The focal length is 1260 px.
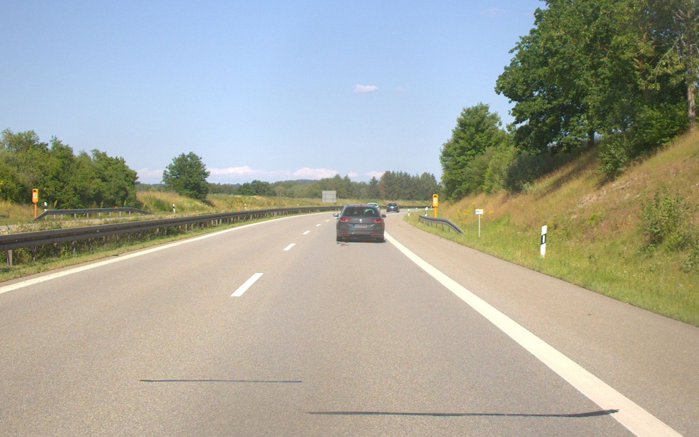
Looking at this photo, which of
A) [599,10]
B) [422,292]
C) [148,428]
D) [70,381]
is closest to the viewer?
[148,428]

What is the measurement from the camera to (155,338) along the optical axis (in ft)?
43.0

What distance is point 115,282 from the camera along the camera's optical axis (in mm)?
20856

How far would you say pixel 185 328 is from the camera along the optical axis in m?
14.2

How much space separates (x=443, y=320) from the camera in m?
15.8

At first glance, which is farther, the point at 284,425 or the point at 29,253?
the point at 29,253

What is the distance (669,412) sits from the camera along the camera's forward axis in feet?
29.9

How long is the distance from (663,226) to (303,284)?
15676 millimetres

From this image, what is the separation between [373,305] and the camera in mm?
17913

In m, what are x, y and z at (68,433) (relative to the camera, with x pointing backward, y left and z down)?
(-7.92, 1.77, 1.35)

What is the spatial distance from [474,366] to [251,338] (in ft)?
9.79

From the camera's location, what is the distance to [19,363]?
11051 mm

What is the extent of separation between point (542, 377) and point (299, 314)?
584 cm

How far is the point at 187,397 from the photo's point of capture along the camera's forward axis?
31.2ft

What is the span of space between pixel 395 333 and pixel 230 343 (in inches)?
82.2

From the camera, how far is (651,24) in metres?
55.8

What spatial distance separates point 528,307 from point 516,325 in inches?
107

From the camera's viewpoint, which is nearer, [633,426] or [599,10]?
[633,426]

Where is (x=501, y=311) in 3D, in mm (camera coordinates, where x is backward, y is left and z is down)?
(-17651, -2140, 1301)

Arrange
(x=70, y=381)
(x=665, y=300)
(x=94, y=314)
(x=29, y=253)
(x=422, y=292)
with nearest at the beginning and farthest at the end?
(x=70, y=381), (x=94, y=314), (x=665, y=300), (x=422, y=292), (x=29, y=253)

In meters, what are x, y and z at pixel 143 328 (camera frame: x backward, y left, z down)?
(-14.18, 2.33, 1.23)

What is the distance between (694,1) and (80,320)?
40.7 meters

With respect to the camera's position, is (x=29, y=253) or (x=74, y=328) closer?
(x=74, y=328)
